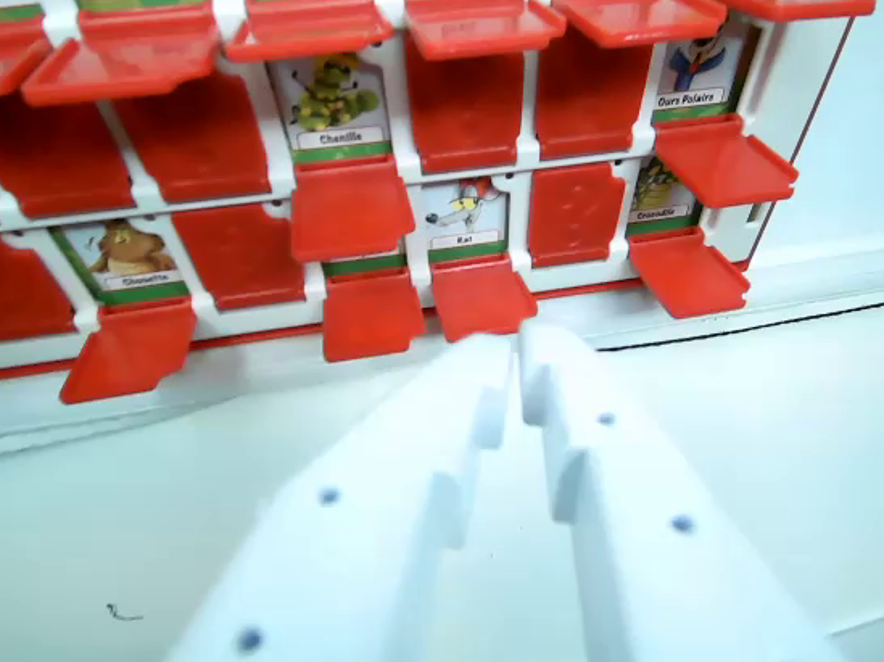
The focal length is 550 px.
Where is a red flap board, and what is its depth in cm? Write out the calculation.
Location: (469, 111)
Edges: (411, 104), (522, 104)
Span in the image = 522 - 411 = 111 px
Real span ≈ 2.8 cm
Depth = focal length × real span / span in the image = 550 × 2.8 / 111 = 13.9 cm
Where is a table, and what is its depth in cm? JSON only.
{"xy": [839, 446], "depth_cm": 21.9}
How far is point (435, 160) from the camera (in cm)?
14.4
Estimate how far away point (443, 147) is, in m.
0.14
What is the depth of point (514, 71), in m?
0.13
